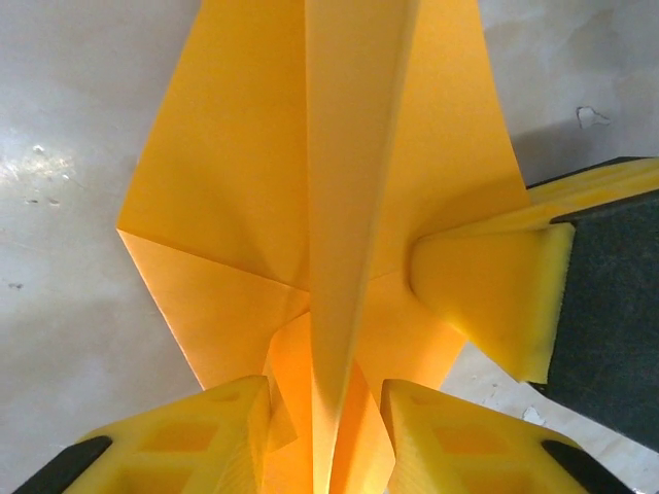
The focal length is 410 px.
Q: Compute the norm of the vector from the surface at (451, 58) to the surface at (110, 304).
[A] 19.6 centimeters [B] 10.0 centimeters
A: B
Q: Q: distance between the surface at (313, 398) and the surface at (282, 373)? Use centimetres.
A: 1.0 centimeters
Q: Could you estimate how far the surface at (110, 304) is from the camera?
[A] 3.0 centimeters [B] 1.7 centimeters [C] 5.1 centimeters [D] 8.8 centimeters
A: D
